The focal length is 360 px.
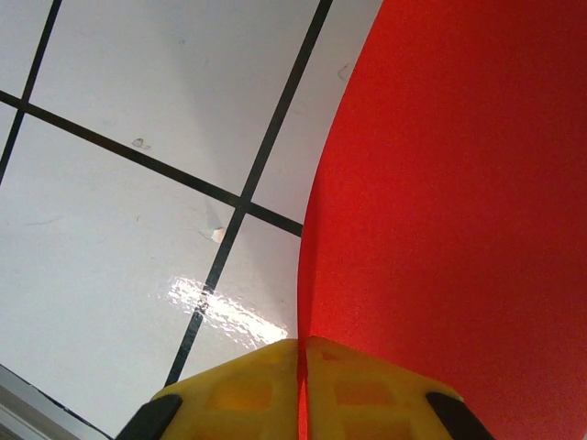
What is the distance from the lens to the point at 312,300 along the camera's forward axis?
0.11m

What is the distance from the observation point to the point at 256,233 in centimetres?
11.9

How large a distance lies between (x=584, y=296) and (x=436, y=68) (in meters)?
0.07

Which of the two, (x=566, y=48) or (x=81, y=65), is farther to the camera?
(x=81, y=65)

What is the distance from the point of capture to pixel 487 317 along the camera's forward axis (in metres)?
0.10

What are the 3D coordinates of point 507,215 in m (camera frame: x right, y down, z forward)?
(0.060, -0.002, 0.101)

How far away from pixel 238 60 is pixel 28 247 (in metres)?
0.11

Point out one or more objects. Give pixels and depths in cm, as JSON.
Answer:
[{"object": "red sheet", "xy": [458, 230], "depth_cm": 10.4}]

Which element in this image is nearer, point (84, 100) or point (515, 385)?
point (515, 385)

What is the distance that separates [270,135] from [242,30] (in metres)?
0.04

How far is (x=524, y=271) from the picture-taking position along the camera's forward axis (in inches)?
3.95

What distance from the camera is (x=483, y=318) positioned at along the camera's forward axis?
0.10 meters

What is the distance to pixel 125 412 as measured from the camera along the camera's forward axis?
131 mm

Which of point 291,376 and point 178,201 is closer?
point 291,376

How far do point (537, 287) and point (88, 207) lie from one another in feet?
0.49

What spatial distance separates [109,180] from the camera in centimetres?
13.2

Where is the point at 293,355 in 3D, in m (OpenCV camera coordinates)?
(0.000, 0.029, 0.080)

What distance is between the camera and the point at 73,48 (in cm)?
13.5
